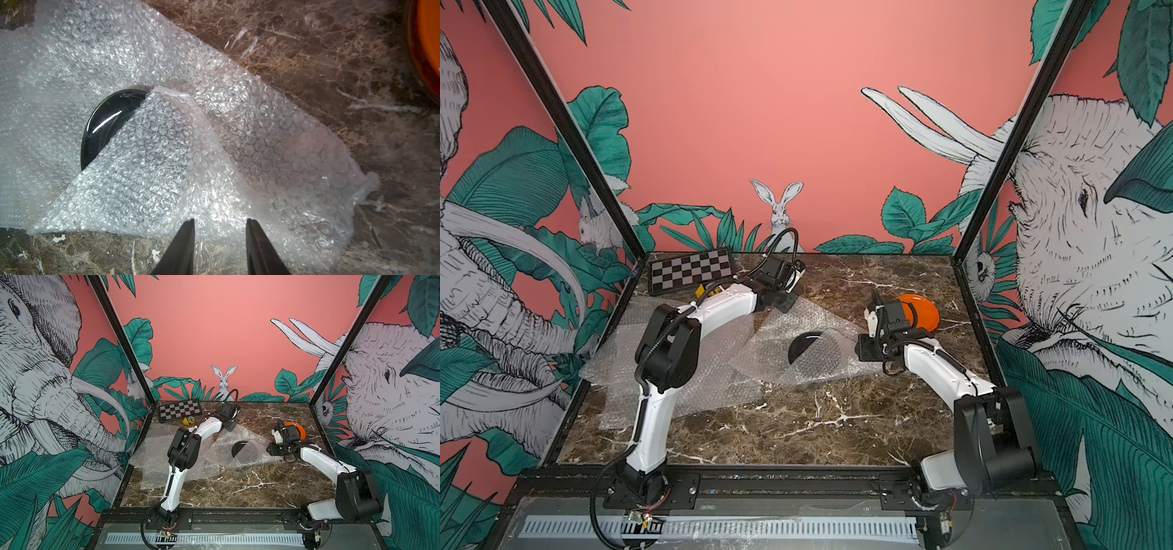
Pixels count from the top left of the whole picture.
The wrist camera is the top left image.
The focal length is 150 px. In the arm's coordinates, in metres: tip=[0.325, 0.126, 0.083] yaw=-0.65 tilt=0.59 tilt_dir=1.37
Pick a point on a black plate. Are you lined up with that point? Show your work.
Black plate: pixel (105, 124)
Going straight down, the gripper lands at: (235, 201)
Gap right in the picture ≈ -0.153 m
Gap up in the picture ≈ 0.074 m
Picture right, in the arm's axes = (cos(yaw), sin(yaw)) = (cos(-0.65), sin(-0.65)) = (0.796, -0.605)
Picture up, in the arm's axes = (-sin(yaw), cos(yaw)) = (0.605, 0.796)
Move = gap right · picture right + gap up · picture up = -0.153 · (0.796, -0.605) + 0.074 · (0.605, 0.796) = (-0.077, 0.151) m
Goal = tip + move = (0.325, 0.126) + (-0.077, 0.151) = (0.248, 0.277) m
Length of the move = √((-0.077)² + 0.151²) = 0.169 m
Lined up (within 0.02 m)? 0.169 ≥ 0.02, so no
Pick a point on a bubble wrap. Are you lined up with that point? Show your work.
Bubble wrap: pixel (166, 155)
Going straight down, the gripper lands at: (235, 201)
Gap right in the picture ≈ -0.069 m
Gap up in the picture ≈ 0.041 m
Picture right, in the arm's axes = (cos(yaw), sin(yaw)) = (cos(-0.65), sin(-0.65)) = (0.796, -0.605)
Picture up, in the arm's axes = (-sin(yaw), cos(yaw)) = (0.605, 0.796)
Move = gap right · picture right + gap up · picture up = -0.069 · (0.796, -0.605) + 0.041 · (0.605, 0.796) = (-0.030, 0.074) m
Goal = tip + move = (0.325, 0.126) + (-0.030, 0.074) = (0.295, 0.200) m
Length of the move = √((-0.030)² + 0.074²) = 0.080 m
Lined up (within 0.02 m)? 0.080 ≥ 0.02, so no
